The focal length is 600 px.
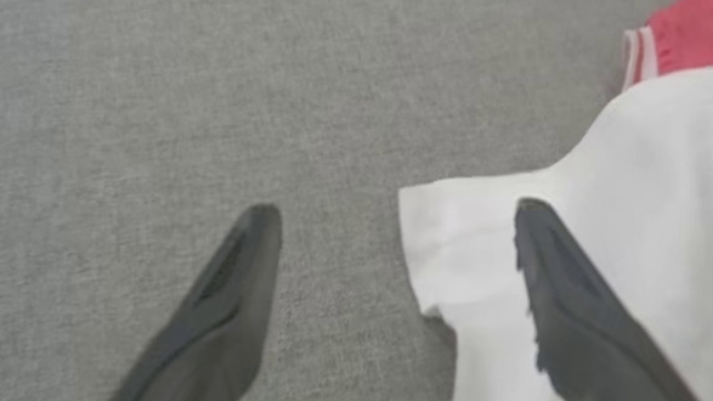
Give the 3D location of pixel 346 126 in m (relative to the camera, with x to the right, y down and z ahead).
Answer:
(-0.003, -0.023, 0.181)

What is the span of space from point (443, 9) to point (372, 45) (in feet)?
0.114

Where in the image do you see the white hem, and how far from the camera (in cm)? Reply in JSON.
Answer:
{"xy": [469, 239], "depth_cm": 15.8}

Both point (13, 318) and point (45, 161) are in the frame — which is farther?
point (45, 161)

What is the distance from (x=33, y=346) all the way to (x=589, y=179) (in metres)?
0.147

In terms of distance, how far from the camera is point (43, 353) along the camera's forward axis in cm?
14.1

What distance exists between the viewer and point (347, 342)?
0.479 feet

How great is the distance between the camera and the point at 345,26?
0.679ft

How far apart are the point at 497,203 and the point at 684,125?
0.179 feet

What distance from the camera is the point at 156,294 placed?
150mm

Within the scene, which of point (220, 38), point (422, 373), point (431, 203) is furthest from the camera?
point (220, 38)

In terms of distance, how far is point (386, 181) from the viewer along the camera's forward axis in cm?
17.1

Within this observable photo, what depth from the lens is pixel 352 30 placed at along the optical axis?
8.09 inches

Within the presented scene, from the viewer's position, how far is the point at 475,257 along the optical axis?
15.5 cm

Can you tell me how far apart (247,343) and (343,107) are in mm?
112

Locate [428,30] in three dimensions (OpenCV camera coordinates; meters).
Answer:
(0.026, -0.061, 0.208)

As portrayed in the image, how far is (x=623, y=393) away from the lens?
2.71 inches

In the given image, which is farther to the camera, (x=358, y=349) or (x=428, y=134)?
(x=428, y=134)
